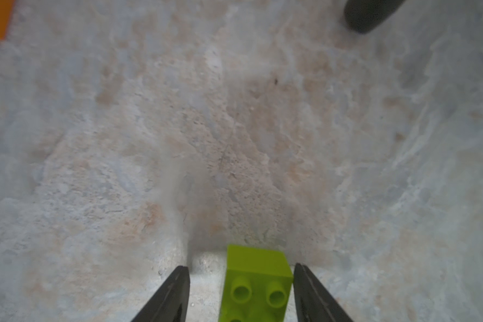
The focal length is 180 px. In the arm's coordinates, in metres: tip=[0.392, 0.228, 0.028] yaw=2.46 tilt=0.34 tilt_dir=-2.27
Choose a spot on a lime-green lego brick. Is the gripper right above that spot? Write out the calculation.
Lime-green lego brick: at (259, 276)
Spot straight below the gripper: (241, 273)
Offset right in the picture ≈ 0.009 m
Offset up in the picture ≈ 0.006 m
Picture right, in the arm's axes = (cos(yaw), sin(yaw)) = (cos(2.46), sin(2.46)) = (-0.777, 0.630)
Picture up, in the arm's axes = (-sin(yaw), cos(yaw)) = (-0.630, -0.777)
Move = offset right × picture right + offset up × picture up = 0.009 × (-0.777, 0.630) + 0.006 × (-0.630, -0.777) = (-0.011, 0.001) m
Target = tip + move = (0.392, 0.228) + (-0.011, 0.001) = (0.381, 0.229) m
Length of the move = √((-0.011)² + 0.001²) = 0.011 m
Lined up (within 0.02 m)? 0.011 < 0.02, so yes
